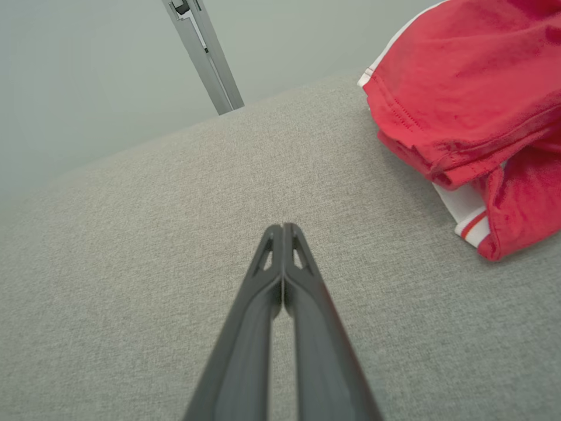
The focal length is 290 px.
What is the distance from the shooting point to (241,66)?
27.15 inches

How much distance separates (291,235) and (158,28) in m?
0.707

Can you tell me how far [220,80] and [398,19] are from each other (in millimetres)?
434

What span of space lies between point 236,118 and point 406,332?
1.075 feet

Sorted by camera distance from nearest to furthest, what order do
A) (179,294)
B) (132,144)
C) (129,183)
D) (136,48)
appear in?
(179,294)
(129,183)
(136,48)
(132,144)

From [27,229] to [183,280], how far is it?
0.898ft

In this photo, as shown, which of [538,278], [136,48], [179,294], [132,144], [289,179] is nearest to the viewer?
[538,278]

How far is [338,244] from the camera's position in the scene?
0.190m

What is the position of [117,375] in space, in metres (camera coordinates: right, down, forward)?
(-0.101, 0.102, 0.173)

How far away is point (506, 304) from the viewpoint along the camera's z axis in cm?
14.2

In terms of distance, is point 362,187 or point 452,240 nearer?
point 452,240

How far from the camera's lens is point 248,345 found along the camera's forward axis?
0.201ft

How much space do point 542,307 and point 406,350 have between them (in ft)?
0.224

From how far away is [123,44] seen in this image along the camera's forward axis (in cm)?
62.1

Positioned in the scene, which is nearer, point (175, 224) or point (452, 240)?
point (452, 240)

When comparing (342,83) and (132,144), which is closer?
(342,83)

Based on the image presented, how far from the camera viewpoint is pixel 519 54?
0.570ft

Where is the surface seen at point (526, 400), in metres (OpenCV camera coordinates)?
(0.105, 0.081, 0.119)

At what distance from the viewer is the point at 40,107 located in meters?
0.688

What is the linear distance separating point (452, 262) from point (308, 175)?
12.3 centimetres

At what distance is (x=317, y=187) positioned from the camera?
9.06 inches

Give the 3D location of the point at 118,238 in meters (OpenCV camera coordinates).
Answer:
(-0.148, 0.026, 0.259)

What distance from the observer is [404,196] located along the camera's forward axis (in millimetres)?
200
